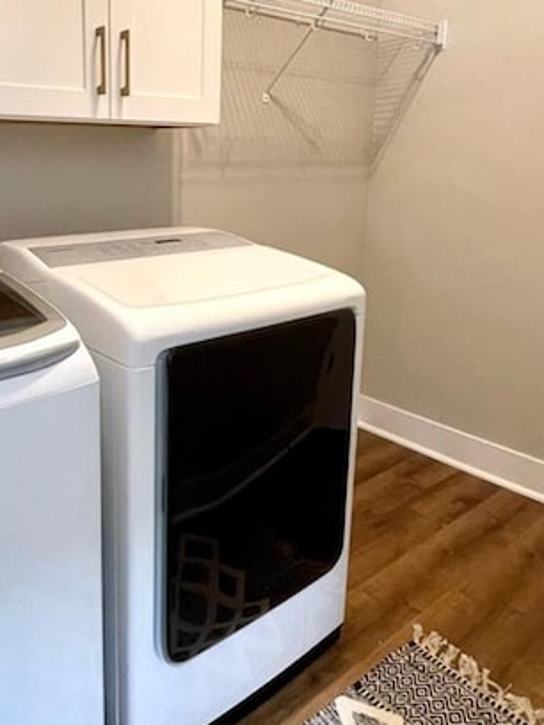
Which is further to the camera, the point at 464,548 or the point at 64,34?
the point at 464,548

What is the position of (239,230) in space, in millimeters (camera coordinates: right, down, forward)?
(-137, -512, 2299)

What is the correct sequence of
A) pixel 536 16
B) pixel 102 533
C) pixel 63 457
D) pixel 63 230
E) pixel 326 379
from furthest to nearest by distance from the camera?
pixel 536 16, pixel 63 230, pixel 326 379, pixel 102 533, pixel 63 457

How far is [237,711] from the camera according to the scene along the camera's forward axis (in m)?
1.58

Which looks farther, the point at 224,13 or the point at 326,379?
the point at 224,13

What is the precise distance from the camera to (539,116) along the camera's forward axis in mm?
2306

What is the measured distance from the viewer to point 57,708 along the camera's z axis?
3.67 feet

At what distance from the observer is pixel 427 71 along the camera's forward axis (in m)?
2.52

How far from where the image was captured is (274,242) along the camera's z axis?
2467 mm

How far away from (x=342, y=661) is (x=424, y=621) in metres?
0.31

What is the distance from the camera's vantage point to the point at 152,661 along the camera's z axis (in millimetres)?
1298

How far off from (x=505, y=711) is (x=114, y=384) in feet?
4.24

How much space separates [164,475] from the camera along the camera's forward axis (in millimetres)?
1180

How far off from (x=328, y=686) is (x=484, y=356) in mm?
1447

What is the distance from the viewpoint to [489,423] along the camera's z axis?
272 centimetres

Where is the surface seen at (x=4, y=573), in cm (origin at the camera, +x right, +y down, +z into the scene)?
(-42, 32, 96)

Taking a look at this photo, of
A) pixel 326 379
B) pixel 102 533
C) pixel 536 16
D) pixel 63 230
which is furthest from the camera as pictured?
pixel 536 16

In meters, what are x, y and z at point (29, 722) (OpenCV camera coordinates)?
(-0.42, 0.59, 1.08)

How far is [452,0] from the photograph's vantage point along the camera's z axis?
238 cm

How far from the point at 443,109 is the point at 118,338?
1.99m

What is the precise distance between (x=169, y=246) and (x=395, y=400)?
168cm

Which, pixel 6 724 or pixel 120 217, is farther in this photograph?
pixel 120 217

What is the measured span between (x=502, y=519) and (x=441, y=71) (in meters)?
1.72
